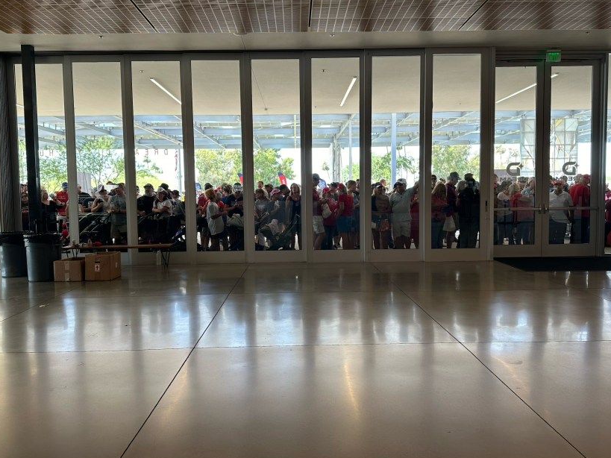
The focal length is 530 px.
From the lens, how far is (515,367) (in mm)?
4035

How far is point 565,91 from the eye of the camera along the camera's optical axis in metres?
10.3

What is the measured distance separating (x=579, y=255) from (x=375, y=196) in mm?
4329

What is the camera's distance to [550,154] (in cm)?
1038

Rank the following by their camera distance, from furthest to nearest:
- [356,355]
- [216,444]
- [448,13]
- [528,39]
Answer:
1. [528,39]
2. [448,13]
3. [356,355]
4. [216,444]

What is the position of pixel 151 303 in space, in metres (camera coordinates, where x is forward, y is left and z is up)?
(6.60, 1.94, -0.93)

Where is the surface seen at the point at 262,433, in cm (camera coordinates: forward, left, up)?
(299, 24, -116)

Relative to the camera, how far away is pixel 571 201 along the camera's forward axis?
34.3 ft

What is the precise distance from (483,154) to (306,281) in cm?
449

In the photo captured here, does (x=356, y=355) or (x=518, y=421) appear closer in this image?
(x=518, y=421)

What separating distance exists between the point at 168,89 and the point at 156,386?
7.58 m

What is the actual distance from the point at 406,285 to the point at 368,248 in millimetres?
2570

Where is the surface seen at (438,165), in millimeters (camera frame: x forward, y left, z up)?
(9978, -2517, 1209)

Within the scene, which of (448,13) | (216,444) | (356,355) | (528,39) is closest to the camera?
(216,444)

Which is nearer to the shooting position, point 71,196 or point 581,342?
point 581,342

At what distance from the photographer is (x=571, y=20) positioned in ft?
22.4

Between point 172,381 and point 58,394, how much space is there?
0.76m

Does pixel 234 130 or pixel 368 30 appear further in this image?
pixel 234 130

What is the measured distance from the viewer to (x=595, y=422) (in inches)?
121

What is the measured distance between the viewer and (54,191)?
10.2 meters

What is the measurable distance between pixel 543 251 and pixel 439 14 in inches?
233

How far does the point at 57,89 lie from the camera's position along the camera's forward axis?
10.1 metres

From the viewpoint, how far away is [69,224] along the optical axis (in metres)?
10.2
